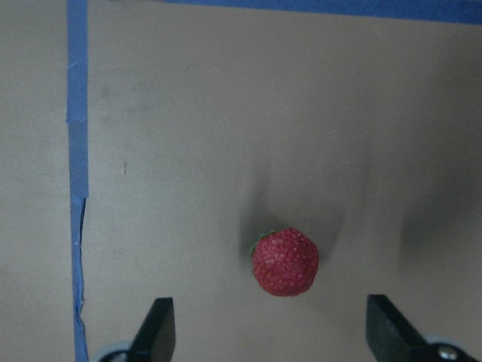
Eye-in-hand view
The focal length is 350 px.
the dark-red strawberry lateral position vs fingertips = Right: 7mm
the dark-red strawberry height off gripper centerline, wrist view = Up: 25mm
